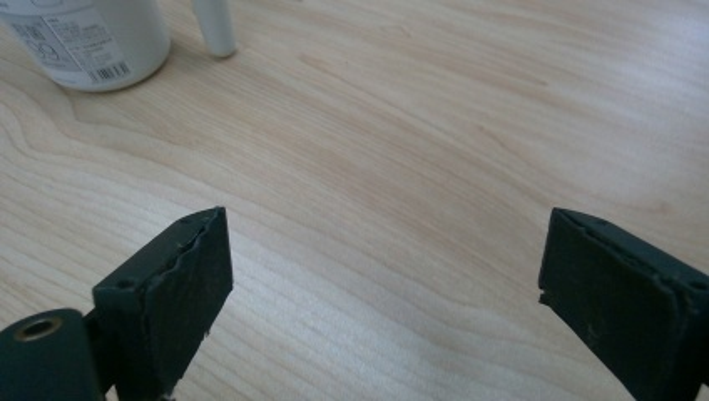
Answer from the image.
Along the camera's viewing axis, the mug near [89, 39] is 17.3 cm out.
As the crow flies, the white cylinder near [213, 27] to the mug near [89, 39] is 6.0 cm.
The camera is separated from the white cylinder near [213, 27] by 20.3 cm.
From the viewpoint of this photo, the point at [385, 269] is 15.4 cm away.
